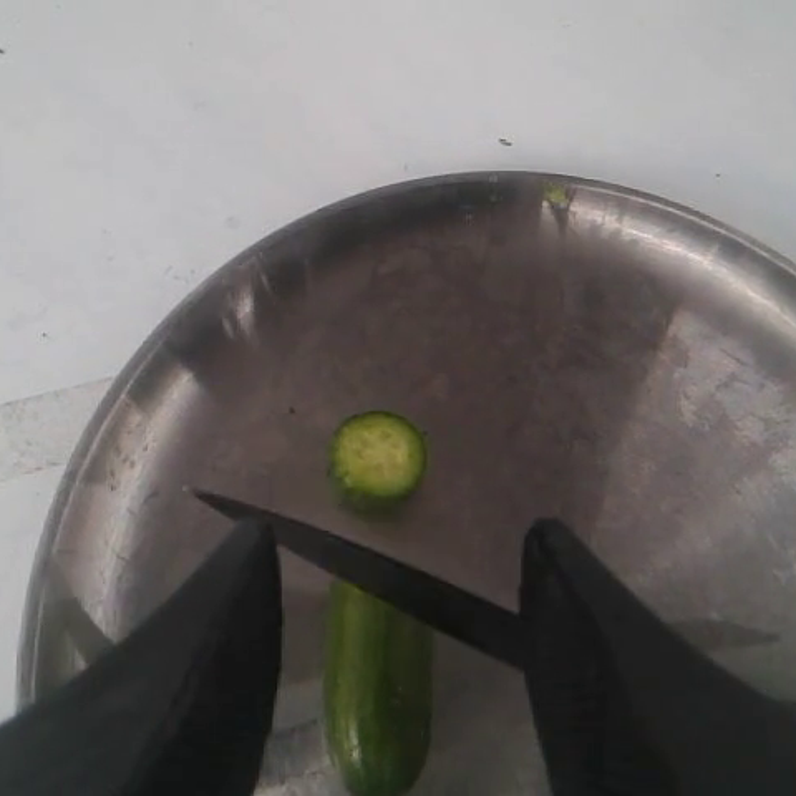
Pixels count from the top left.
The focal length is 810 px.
Prompt: how far is the plate at (694, 415) from the cut slice at (380, 458) in real life
Response: 3.9 inches

Prompt: Let me know the depth of the vegetable.
Response: 6.6 inches

Prompt: Please check if the cut slice's width goes beyond 2 inches. Answer yes or no.
Response: No

